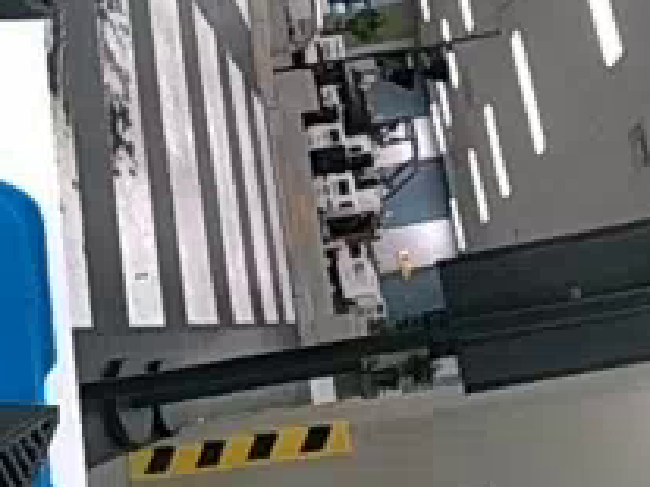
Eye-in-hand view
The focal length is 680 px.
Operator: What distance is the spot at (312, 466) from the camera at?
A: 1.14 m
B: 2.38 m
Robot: B
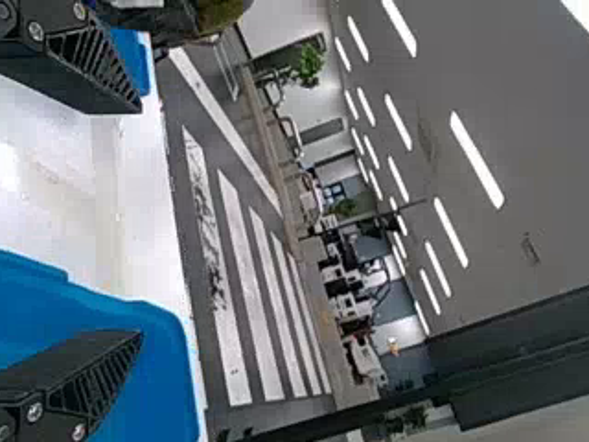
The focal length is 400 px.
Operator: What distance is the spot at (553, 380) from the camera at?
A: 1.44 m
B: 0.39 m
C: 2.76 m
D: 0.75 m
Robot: A
